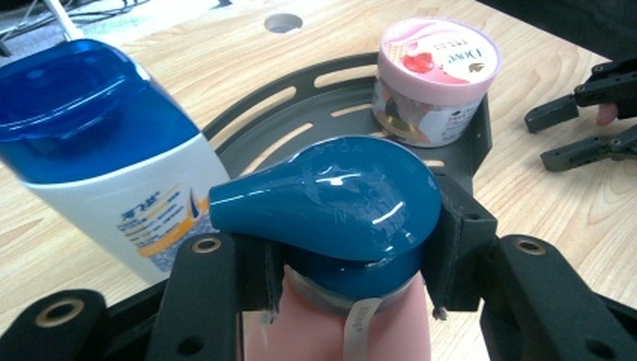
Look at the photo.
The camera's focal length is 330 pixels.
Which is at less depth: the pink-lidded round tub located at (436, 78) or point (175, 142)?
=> Point (175, 142) is closer to the camera.
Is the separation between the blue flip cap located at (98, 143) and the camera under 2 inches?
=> No
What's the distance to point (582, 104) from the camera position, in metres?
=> I'd estimate 0.287 metres.
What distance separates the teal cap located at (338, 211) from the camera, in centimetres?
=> Maybe 6.9 centimetres.
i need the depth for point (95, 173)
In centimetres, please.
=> Around 9.5 centimetres.
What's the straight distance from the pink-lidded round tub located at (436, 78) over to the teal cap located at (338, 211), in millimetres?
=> 208 millimetres or so.
